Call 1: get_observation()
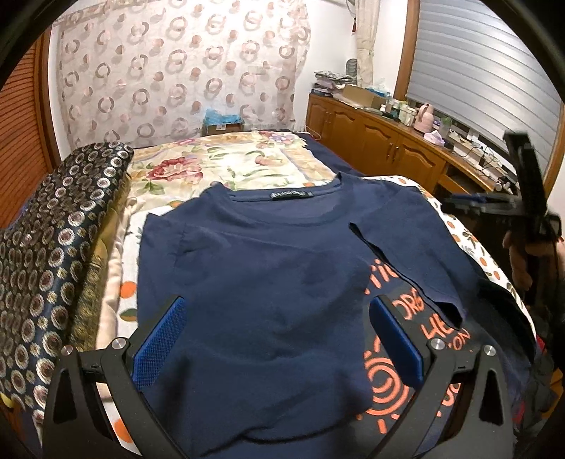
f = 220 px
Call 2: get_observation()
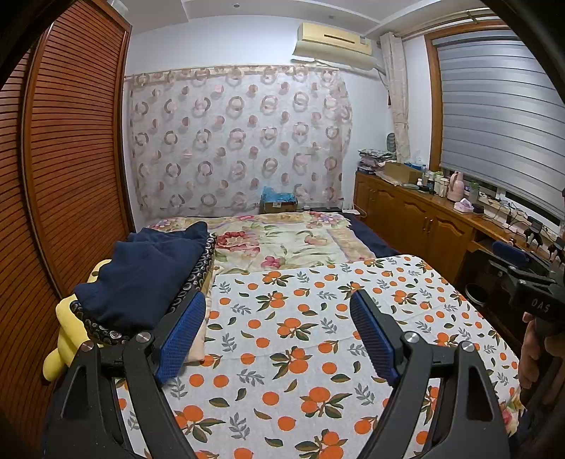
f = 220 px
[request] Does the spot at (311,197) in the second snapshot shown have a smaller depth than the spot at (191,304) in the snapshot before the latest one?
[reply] No.
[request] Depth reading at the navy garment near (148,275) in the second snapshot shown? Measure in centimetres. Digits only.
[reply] 26.1
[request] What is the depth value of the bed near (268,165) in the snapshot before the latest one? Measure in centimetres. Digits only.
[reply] 92.3
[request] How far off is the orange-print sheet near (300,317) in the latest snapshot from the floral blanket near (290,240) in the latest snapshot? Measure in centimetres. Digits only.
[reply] 82.6
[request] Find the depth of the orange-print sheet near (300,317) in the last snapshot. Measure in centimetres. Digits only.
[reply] 32.4
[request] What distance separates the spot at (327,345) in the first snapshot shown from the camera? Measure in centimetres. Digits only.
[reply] 15.1
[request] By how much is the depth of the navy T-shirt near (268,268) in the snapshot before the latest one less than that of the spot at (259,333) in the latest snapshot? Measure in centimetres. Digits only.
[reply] 9.7
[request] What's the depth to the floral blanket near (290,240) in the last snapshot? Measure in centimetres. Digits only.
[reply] 114.1
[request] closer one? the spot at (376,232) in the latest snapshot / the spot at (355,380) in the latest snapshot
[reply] spot at (355,380) in the latest snapshot
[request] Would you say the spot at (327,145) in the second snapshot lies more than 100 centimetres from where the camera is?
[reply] Yes.
